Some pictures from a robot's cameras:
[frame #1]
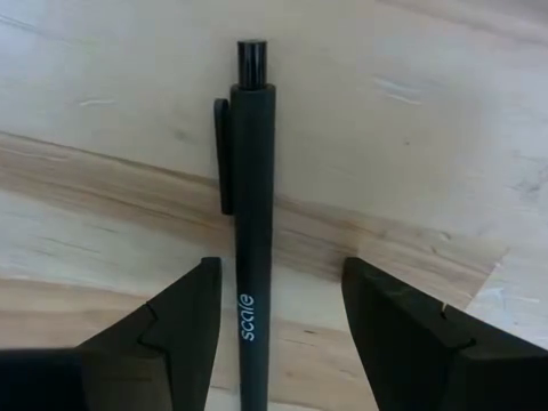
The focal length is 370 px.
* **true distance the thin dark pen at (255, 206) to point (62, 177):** 2.3 in
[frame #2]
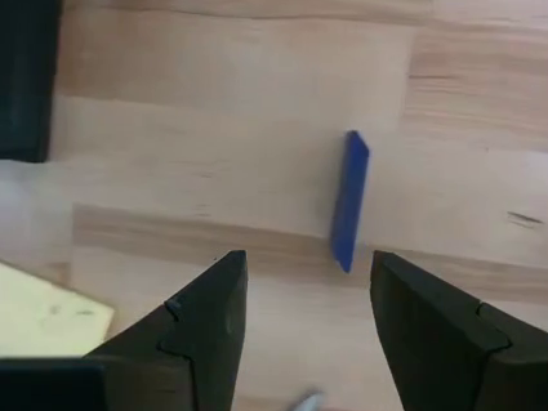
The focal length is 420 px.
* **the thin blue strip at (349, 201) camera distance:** 6.3 in
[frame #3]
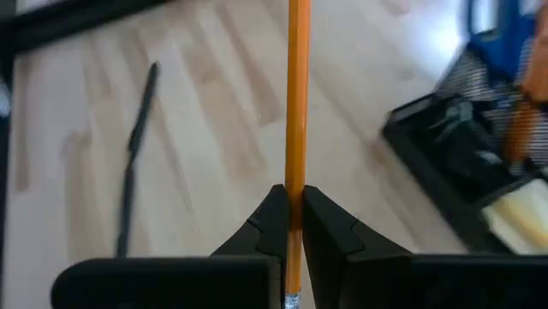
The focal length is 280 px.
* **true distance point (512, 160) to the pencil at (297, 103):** 9.1 in
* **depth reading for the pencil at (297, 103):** 3.8 in
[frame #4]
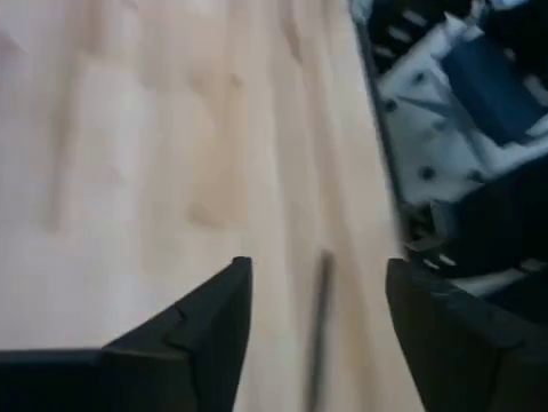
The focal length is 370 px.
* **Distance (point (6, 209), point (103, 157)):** 3.0 in
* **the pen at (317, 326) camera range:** 12.6 in
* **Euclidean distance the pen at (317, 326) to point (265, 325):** 2.0 in
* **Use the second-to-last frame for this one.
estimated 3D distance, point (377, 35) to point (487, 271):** 15.1 in
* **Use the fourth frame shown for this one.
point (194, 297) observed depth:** 3.1 in
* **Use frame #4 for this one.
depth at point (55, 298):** 9.7 in
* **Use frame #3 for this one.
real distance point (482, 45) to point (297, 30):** 7.5 in
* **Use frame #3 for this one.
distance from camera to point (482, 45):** 8.1 in
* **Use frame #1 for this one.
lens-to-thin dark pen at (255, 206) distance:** 4.0 in
